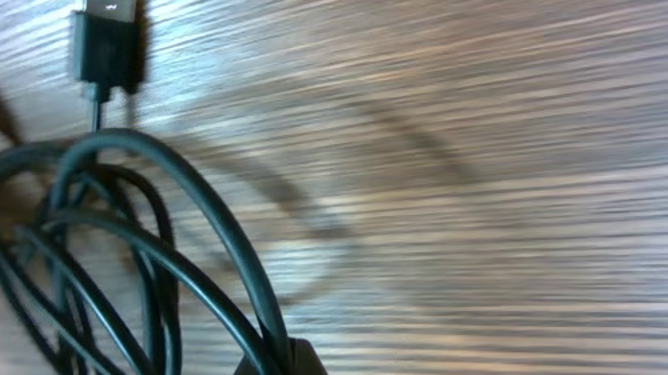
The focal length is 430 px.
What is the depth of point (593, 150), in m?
0.09
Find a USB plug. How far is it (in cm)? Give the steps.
Pixel: (104, 42)
Edge pixels: (72, 33), (138, 33)
Apparent size = 138 - 72 = 66 px
Actual size ~ 1.6 cm
Distance = focal length * actual size / apparent size = 430 * 1.6 / 66 = 10.4 cm
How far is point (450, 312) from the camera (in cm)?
12.2
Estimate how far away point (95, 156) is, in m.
0.13
